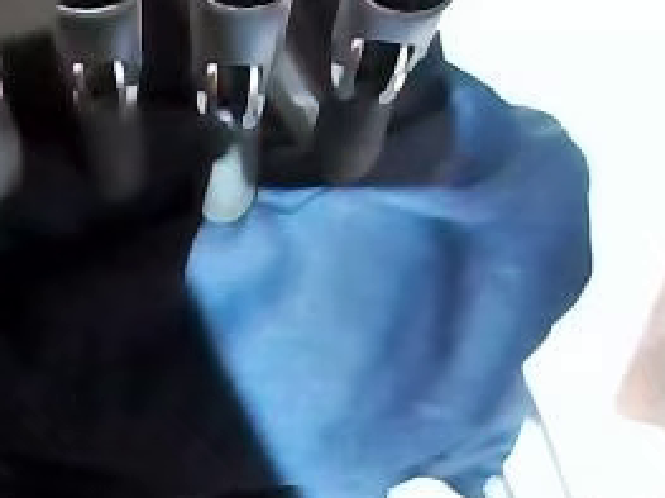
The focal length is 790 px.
The point at (342, 102) from the point at (413, 31), distance in metres? No need to be exact. Leave out the unit. Answer: 0.03
distance camera the point at (236, 160)
Answer in metres. No need to be exact. Leave out the unit. Answer: 0.17
More than 0.4m between the camera and the point at (648, 418)? True or false? Answer: true
Quick one: depth of the point at (537, 211) in metres? No need to be exact. Leave out the unit. Answer: 0.18
